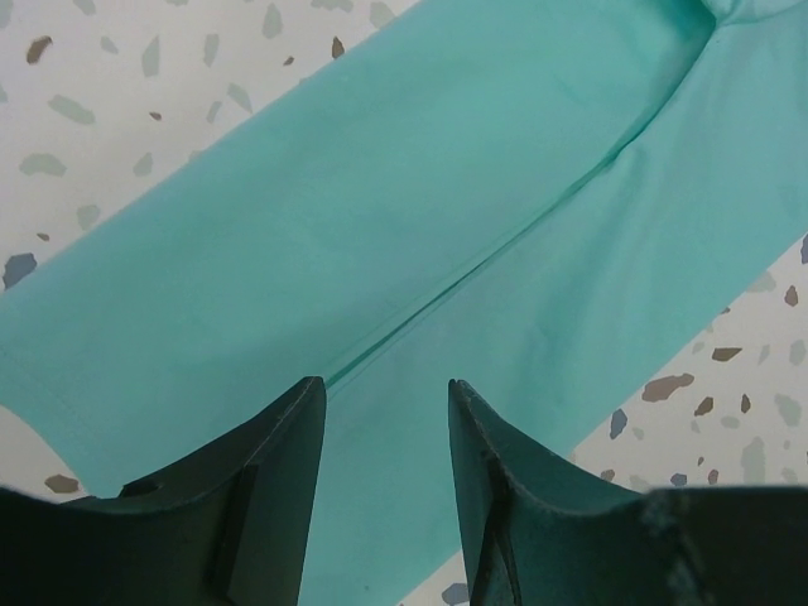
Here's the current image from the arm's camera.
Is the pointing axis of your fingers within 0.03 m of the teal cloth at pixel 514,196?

No.

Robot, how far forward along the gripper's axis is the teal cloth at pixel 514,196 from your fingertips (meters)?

Approx. 0.123 m.

